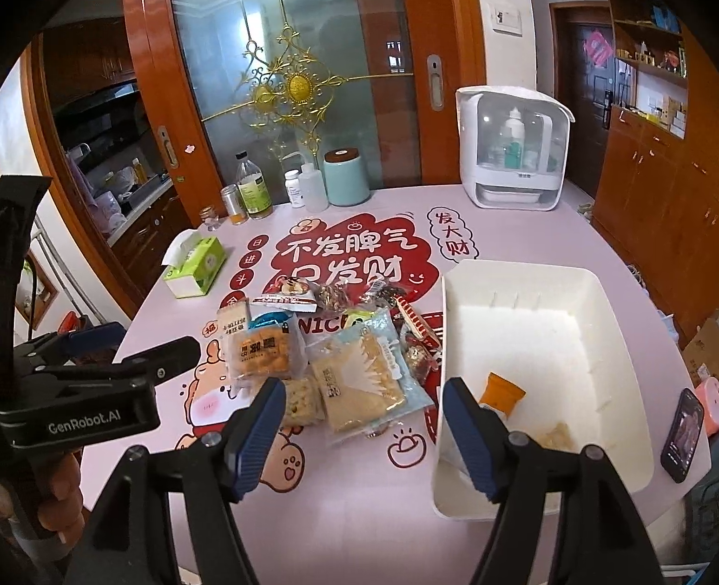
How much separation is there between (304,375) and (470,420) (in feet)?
0.971

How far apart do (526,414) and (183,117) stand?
102.6 centimetres

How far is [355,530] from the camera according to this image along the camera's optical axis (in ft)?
0.731

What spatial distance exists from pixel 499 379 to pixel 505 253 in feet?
0.956

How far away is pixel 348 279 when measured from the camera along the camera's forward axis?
50.9 cm

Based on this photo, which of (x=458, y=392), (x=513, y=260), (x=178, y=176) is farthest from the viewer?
(x=178, y=176)

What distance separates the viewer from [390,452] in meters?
0.286

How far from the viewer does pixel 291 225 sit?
69.2 cm

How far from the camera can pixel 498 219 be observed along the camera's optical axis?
1.942 feet

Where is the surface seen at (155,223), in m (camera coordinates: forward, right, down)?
(1.371, -1.241, -0.438)

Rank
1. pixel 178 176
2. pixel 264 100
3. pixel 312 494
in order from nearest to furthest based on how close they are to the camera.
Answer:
pixel 312 494 → pixel 264 100 → pixel 178 176

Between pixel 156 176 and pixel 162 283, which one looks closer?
pixel 162 283

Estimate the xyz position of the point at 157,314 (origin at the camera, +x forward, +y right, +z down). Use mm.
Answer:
(530, -462, 45)

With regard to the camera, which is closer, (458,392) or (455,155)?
(458,392)

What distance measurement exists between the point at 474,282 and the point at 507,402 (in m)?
0.177

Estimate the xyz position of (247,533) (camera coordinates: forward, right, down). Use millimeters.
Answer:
(222, -133, 276)

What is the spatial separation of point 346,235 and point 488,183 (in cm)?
34.6

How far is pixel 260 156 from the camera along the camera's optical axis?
0.737m

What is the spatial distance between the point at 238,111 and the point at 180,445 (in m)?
0.802

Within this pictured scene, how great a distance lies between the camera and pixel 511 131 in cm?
50.9

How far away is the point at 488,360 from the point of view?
349mm

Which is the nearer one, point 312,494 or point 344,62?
point 312,494

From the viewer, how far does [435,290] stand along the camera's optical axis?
0.459 meters
